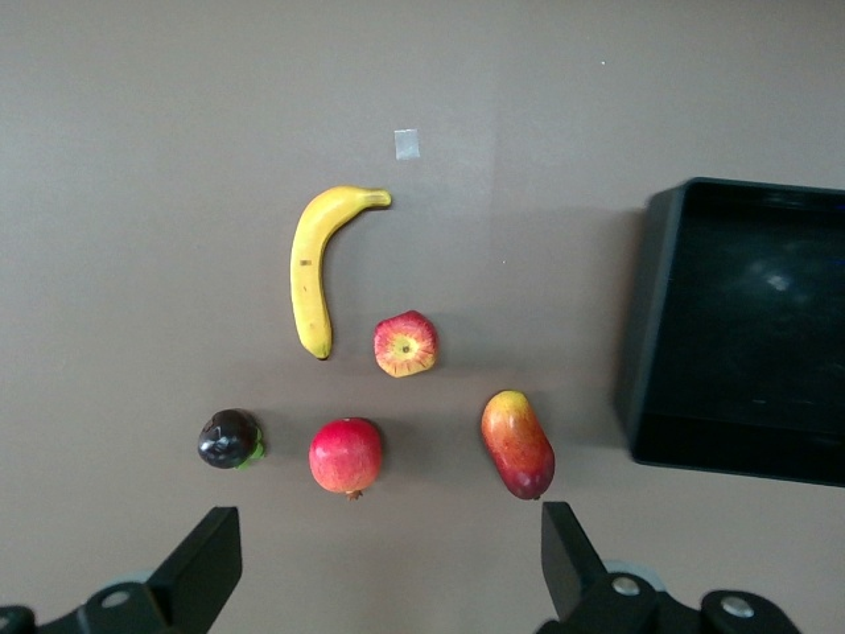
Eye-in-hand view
1. Suppose the picture is drawn on a screen starting at its top row. Which shows up first, the banana or the fruit group?
The banana
2. Which way should the gripper move sideways to back away from the fruit group, left or right, from the camera's view?
Right
3. Turn the image a quarter turn counterclockwise. Which of the fruit group or the banana would then be further right?
The fruit group
